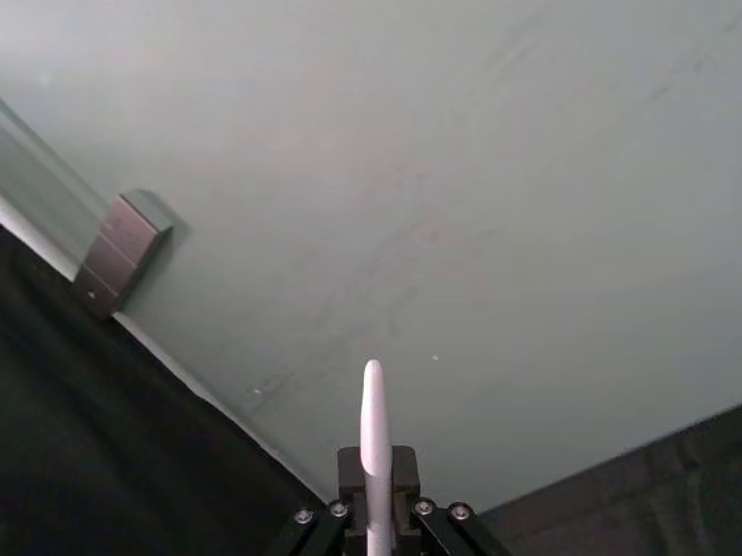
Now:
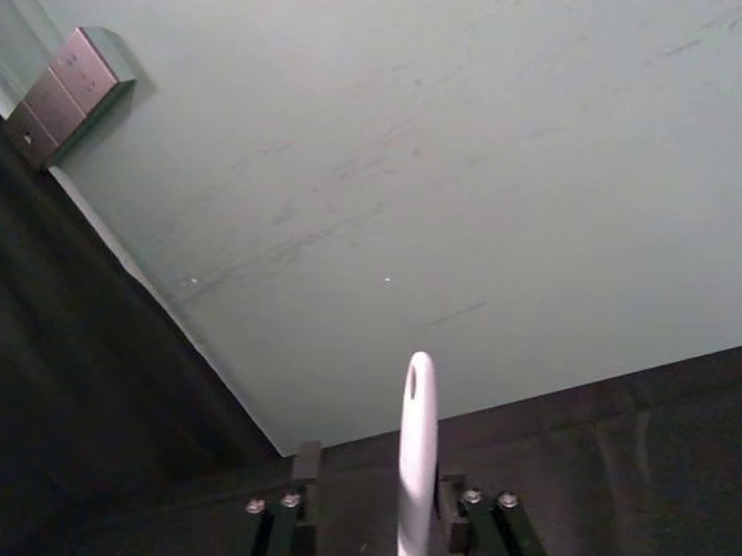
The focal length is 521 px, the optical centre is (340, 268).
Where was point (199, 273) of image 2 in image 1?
[260, 383]
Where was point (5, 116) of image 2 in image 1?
[72, 279]
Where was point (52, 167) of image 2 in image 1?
[115, 313]
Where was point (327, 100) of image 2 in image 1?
[342, 209]
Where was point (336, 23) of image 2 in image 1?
[334, 142]
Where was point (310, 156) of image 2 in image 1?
[338, 259]
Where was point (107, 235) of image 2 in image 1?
[172, 363]
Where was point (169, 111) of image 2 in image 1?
[206, 245]
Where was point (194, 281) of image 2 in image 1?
[257, 391]
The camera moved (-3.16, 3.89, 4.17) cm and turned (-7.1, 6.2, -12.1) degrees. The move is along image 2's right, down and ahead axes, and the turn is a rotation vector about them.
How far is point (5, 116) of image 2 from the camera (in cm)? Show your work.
Same point in image 1: (72, 279)
Lens distortion: small
Corrected for the turn = (72, 279) rotated by (7.1, -6.2, 12.1) degrees = (4, 146)
Disparity in y = 146 - 116 = 30 px
Pixels from centre = 146 - 268 = -122 px
Depth = (focal length * move down - pixels from centre * move ahead) / disparity = (521 * 3.89 - (-122) * 4.17) / 30 = (2026.69 - (-508.74)) / 30 = 2535.43 / 30 = 84.5 cm
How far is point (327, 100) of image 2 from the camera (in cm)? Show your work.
Same point in image 1: (342, 209)
Lens distortion: small
Corrected for the turn = (342, 209) rotated by (7.1, -6.2, 12.1) degrees = (305, 138)
Disparity in y = 138 - 100 = 38 px
Pixels from centre = 138 - 268 = -130 px
Depth = (focal length * move down - pixels from centre * move ahead) / disparity = (521 * 3.89 - (-130) * 4.17) / 38 = (2026.69 - (-542.1)) / 38 = 2568.79 / 38 = 67.6 cm
